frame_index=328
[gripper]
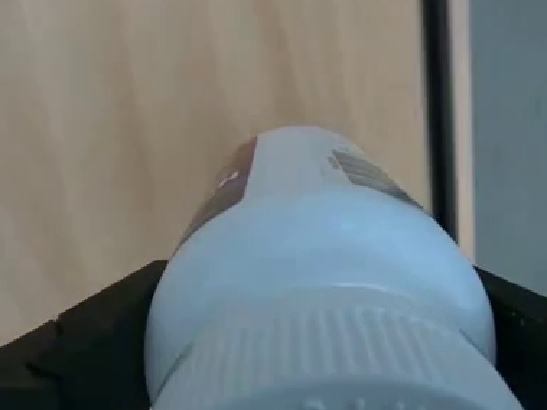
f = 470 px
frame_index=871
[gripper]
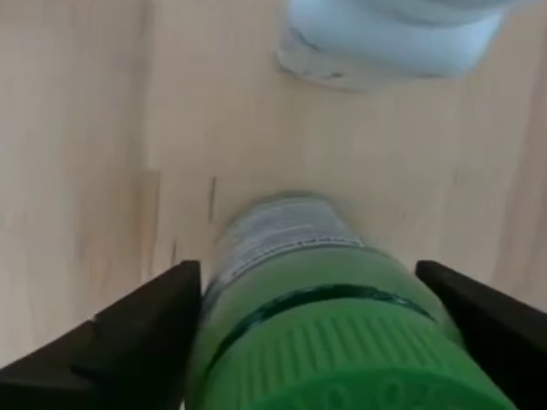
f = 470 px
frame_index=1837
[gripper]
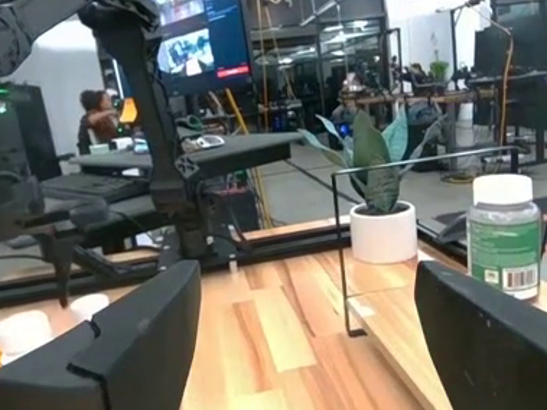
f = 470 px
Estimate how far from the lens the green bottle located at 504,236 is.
41.7cm

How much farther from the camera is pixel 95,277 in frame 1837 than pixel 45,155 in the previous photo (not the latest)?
59.5cm

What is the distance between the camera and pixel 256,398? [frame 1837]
42.5cm

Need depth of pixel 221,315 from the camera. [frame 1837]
59.3cm

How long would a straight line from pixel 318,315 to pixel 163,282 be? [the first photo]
3.4cm

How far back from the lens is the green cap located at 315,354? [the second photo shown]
5.7cm

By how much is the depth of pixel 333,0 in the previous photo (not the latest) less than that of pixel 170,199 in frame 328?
12.1cm

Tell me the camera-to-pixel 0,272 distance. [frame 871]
14.1cm

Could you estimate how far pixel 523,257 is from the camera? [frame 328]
131.8cm

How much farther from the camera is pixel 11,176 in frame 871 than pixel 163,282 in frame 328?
5.3cm

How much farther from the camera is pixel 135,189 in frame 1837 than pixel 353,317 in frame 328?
102.3cm

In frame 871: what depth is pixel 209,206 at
14.0cm

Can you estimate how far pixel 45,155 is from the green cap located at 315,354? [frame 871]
11.1cm

